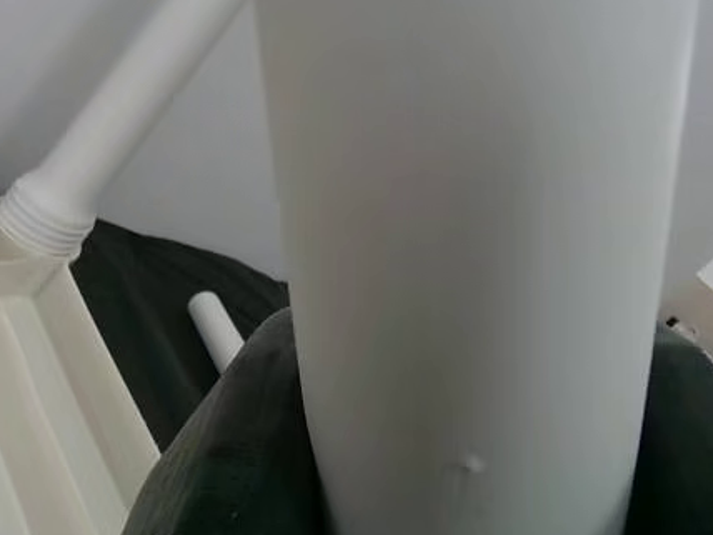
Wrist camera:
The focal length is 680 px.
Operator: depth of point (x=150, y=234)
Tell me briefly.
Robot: 22.0 inches.
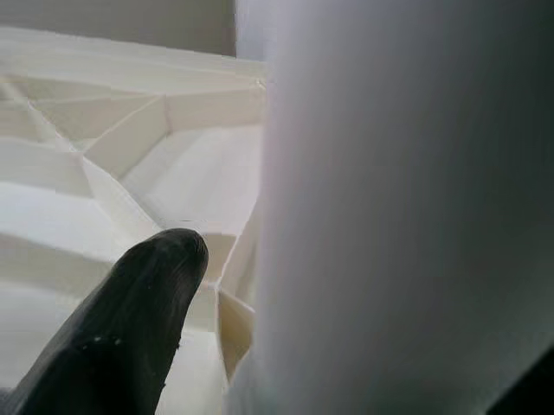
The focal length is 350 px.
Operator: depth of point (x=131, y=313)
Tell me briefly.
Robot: 2.4 inches.
